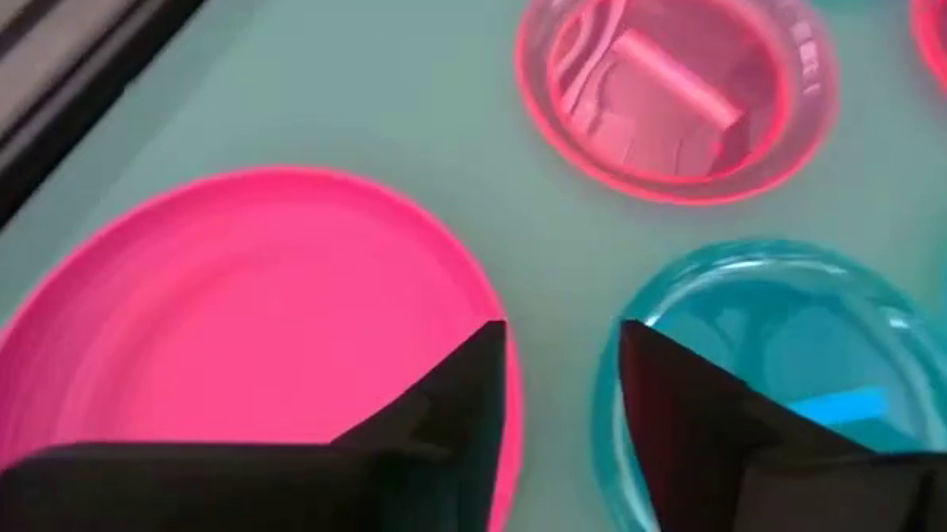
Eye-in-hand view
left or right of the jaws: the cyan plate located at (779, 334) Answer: Right, I think.
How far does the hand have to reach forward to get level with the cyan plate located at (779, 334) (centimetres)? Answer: Around 9.3 centimeters forward.
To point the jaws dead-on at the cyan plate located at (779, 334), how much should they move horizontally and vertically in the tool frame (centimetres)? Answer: It's 10.0 centimeters right and 5.0 centimeters down in the gripper's frame.
